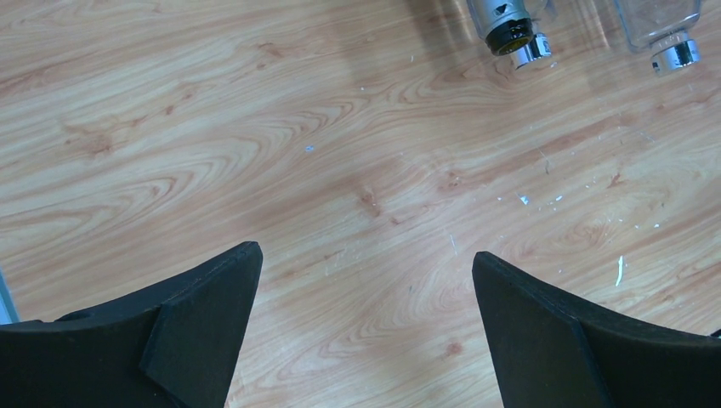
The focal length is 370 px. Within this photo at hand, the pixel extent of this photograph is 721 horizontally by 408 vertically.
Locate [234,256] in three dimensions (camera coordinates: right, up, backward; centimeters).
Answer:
(-4.5, -1.6, -12.4)

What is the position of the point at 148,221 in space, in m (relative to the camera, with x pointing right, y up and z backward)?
(-0.201, -0.013, -0.336)

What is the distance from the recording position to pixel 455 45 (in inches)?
15.61

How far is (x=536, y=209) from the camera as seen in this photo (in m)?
0.395

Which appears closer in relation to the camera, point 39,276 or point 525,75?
point 39,276

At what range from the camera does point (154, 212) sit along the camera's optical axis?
33.7cm

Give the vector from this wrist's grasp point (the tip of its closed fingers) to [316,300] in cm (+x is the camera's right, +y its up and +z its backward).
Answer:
(-4.8, -7.1, -20.4)

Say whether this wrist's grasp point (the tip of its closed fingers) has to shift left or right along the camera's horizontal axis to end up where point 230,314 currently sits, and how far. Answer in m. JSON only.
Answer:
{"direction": "left", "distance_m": 0.043}

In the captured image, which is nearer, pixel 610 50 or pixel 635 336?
pixel 635 336

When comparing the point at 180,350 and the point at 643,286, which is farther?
the point at 643,286

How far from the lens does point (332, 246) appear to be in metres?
0.359

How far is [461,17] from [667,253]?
0.356m

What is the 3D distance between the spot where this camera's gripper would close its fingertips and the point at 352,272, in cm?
21.6

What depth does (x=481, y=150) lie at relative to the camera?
1.283ft

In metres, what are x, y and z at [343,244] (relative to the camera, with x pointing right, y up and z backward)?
(-0.023, -0.036, -0.361)

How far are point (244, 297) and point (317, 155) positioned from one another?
24.7cm

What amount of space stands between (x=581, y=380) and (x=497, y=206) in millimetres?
331

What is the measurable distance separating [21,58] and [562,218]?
55.1cm

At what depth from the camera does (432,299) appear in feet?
1.213

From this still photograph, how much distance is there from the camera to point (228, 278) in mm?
115

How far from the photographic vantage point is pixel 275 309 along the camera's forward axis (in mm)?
346

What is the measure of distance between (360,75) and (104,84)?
0.796ft

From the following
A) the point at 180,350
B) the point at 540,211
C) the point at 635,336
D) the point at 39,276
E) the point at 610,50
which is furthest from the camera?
the point at 610,50

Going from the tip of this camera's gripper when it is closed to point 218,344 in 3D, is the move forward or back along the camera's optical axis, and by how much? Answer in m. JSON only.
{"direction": "back", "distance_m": 0.041}

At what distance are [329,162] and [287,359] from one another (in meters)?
0.192

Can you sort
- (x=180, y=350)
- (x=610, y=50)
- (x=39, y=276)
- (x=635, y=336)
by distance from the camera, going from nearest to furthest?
1. (x=635, y=336)
2. (x=180, y=350)
3. (x=39, y=276)
4. (x=610, y=50)

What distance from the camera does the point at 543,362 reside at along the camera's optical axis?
0.291 ft
